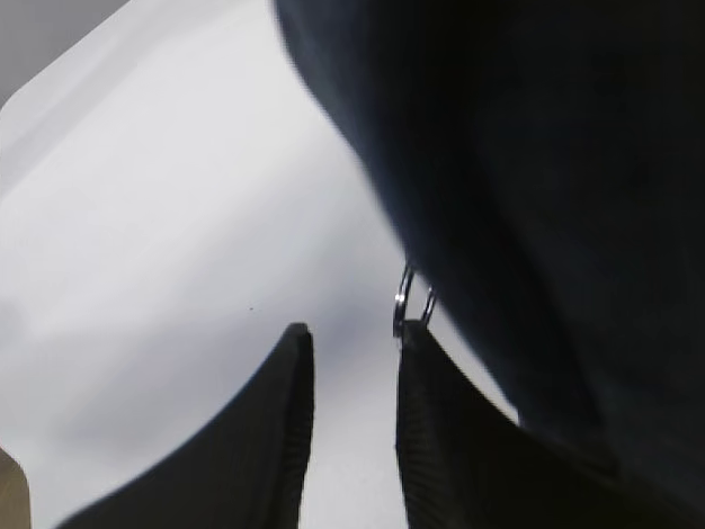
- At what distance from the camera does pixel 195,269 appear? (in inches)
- 11.4 in
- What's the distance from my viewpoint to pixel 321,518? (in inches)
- 7.6 in
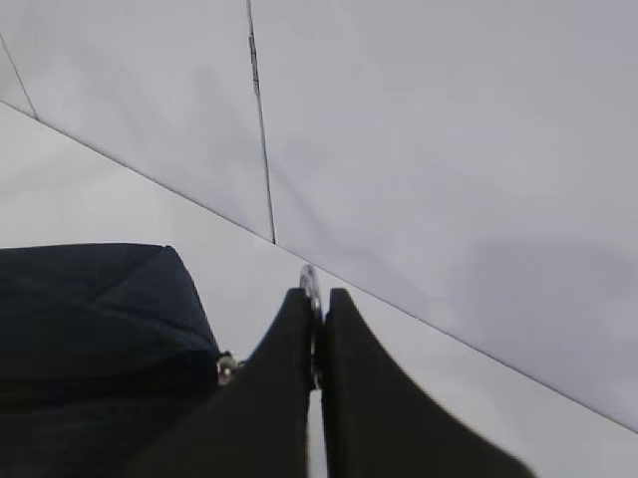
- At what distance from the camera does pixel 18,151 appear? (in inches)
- 25.0 in
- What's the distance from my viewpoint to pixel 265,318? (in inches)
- 17.4 in
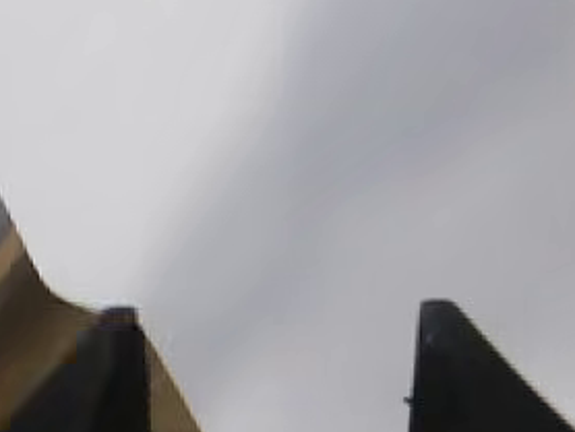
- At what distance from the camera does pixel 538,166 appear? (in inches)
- 11.8 in
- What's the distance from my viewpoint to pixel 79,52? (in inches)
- 17.0 in
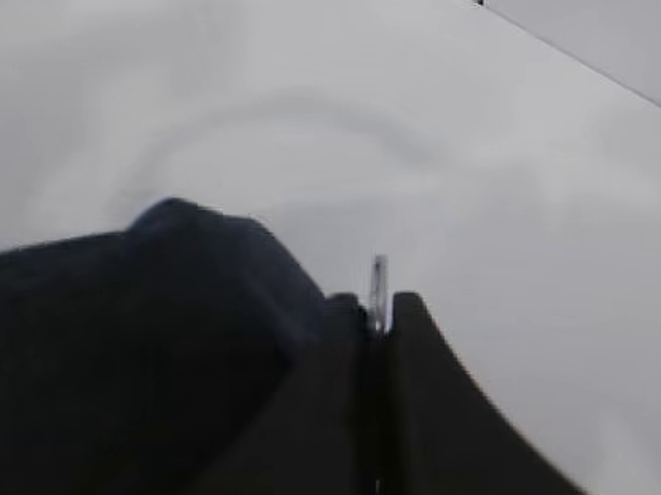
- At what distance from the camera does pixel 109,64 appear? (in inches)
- 16.0 in
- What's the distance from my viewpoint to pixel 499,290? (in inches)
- 13.0 in
